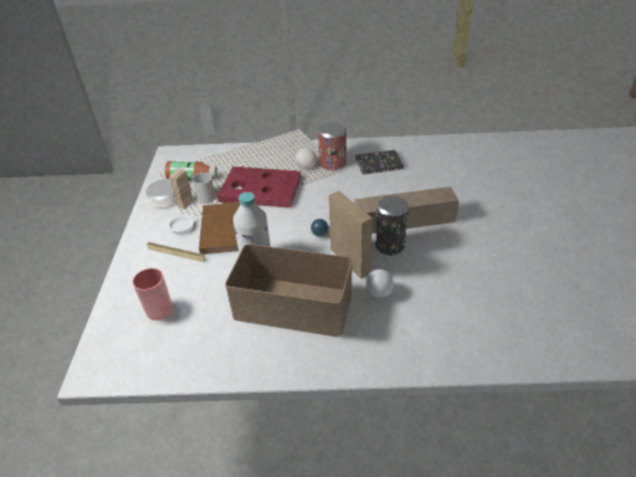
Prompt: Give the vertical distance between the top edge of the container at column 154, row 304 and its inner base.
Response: 90 mm

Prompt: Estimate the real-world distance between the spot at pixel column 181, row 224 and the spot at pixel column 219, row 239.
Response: 132 mm

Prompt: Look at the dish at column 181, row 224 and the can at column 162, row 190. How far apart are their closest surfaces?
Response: 62 mm

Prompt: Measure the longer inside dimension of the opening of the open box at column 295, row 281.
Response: 220 mm

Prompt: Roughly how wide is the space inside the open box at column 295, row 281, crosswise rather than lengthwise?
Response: 118 mm

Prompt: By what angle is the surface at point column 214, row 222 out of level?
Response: 0°

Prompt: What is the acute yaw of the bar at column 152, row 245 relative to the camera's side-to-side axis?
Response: 20°

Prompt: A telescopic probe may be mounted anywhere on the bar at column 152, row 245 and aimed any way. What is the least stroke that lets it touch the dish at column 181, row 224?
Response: 49 mm

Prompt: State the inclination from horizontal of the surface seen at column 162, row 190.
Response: 2°

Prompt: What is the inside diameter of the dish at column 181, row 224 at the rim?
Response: 54 mm

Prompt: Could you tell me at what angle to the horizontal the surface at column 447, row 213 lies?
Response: 90°

